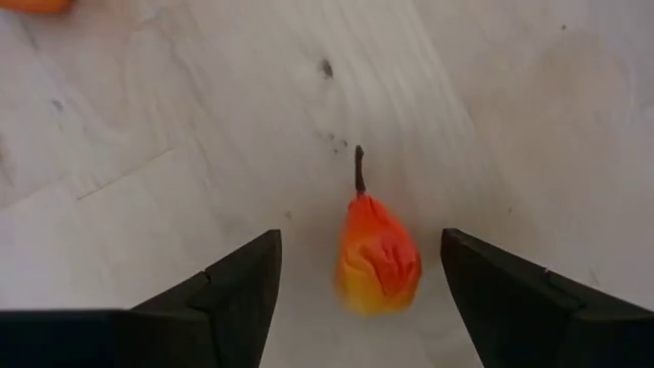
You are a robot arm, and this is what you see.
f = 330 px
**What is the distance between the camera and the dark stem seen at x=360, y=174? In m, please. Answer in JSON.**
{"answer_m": 0.111}

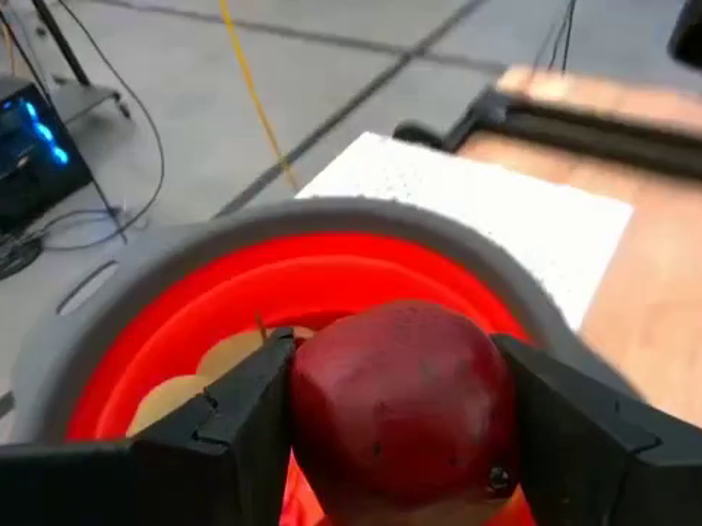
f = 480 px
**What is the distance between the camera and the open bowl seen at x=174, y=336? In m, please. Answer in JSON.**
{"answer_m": 0.225}

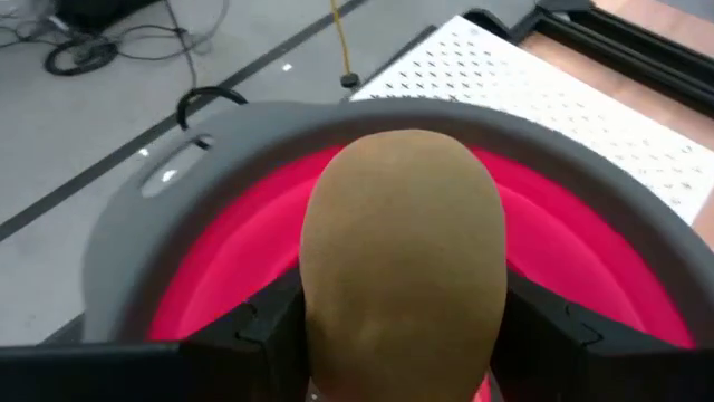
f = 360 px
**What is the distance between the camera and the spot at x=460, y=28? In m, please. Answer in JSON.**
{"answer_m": 0.296}

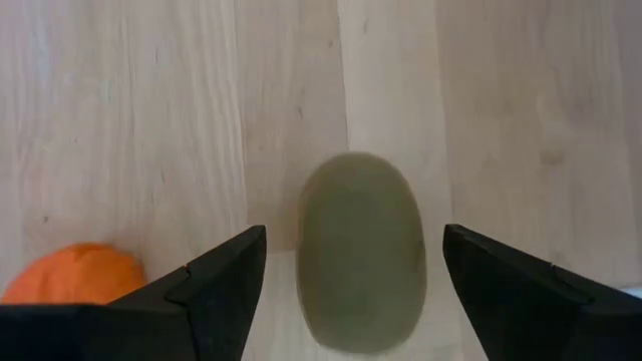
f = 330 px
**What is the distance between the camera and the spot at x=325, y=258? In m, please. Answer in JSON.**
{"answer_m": 0.137}

